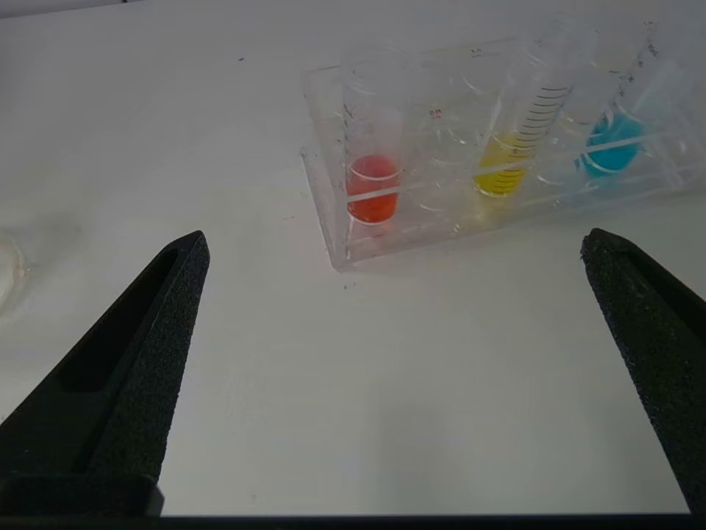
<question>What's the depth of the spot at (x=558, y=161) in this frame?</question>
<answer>31.7 centimetres</answer>
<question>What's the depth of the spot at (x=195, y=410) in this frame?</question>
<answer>24.4 centimetres</answer>
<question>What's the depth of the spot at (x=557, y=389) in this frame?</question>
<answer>25.7 centimetres</answer>
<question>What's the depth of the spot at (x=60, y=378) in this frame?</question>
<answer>7.5 centimetres</answer>
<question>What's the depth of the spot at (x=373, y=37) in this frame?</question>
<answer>35.9 centimetres</answer>
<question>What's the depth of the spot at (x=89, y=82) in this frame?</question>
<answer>33.0 centimetres</answer>
